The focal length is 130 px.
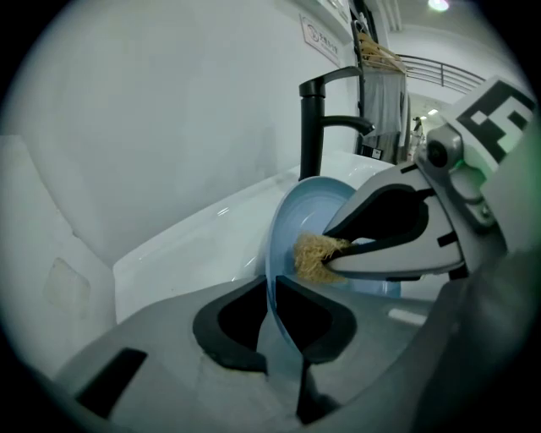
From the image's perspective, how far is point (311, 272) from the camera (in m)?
0.105

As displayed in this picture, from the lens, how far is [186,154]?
6.43 inches

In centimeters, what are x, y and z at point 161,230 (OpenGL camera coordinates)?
(-18.3, -2.7, -17.6)

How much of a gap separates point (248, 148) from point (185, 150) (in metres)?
0.117

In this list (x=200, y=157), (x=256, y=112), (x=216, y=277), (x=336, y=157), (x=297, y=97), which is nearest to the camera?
(x=216, y=277)

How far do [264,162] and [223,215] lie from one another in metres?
0.156

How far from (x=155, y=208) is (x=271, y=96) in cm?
30.4

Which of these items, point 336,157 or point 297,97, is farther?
point 336,157

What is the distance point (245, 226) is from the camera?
17.1 centimetres

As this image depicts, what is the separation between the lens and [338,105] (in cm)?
36.3

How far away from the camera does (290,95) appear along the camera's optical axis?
240 mm

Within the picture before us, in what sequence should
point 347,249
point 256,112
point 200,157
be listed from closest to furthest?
point 347,249, point 200,157, point 256,112

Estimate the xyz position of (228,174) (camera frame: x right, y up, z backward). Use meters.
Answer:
(-0.079, 0.075, -0.229)

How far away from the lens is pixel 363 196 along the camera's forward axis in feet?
0.351

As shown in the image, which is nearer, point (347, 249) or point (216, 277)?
point (347, 249)

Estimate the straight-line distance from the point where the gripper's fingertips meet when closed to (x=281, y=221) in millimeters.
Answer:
55

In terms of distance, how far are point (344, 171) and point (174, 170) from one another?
0.391 metres

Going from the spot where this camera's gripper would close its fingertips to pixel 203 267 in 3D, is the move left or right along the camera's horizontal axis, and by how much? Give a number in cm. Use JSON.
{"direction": "left", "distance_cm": 8.1}

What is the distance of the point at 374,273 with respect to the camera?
7.0cm

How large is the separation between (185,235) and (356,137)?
2.730 feet

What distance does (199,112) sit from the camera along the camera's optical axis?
148 millimetres

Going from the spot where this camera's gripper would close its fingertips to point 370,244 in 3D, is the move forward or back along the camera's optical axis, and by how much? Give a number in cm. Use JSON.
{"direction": "back", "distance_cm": 3.0}

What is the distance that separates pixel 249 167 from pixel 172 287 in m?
0.237

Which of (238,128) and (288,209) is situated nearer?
(288,209)

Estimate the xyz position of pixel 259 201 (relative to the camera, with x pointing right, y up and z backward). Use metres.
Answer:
(-0.019, 0.021, -0.212)

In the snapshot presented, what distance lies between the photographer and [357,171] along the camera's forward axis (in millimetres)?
327

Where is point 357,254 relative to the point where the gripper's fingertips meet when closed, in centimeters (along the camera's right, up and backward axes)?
(5.8, 2.2, 2.6)
